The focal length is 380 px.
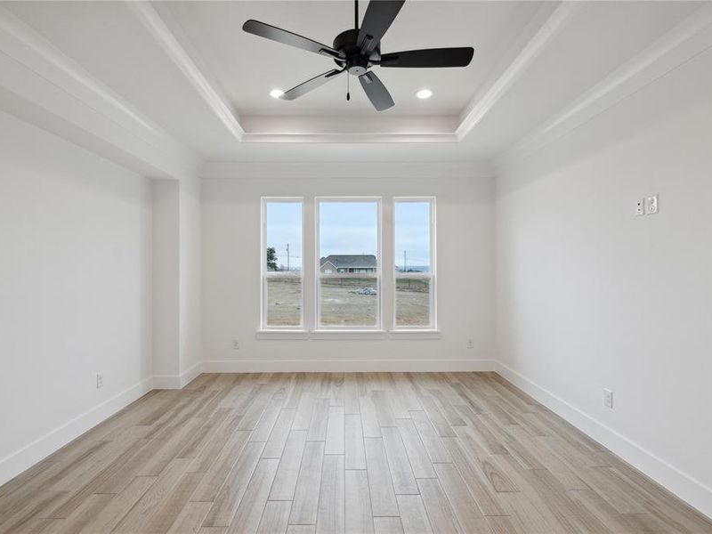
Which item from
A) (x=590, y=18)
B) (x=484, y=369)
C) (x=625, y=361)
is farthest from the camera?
(x=484, y=369)

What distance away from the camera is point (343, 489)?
2.24 m

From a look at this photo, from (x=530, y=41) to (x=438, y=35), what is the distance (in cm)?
61

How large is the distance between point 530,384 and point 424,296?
1599 millimetres

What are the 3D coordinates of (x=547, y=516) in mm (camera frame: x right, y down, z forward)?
(1012, 1318, 2002)

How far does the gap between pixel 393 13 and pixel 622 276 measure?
230 cm

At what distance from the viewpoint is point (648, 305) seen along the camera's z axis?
2452 millimetres

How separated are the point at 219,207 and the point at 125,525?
352 cm

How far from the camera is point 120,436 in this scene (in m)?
2.97

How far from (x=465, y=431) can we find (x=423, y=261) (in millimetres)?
2344

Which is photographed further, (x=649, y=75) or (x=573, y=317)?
(x=573, y=317)

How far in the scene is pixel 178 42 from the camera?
2.49 metres

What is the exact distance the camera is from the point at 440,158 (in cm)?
456

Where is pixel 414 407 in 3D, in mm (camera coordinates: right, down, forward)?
(553, 1331, 3595)

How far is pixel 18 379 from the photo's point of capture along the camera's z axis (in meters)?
2.44

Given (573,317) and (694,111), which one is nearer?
(694,111)

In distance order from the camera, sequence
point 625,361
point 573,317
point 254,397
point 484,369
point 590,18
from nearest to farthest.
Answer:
point 590,18 < point 625,361 < point 573,317 < point 254,397 < point 484,369

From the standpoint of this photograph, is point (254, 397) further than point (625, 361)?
Yes

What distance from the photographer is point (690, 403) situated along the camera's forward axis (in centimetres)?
216

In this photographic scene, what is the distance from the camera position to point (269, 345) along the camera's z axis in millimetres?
4746

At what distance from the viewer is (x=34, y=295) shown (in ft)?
8.48

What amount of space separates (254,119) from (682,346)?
159 inches

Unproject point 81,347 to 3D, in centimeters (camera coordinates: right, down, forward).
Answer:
(-221, 65, 304)
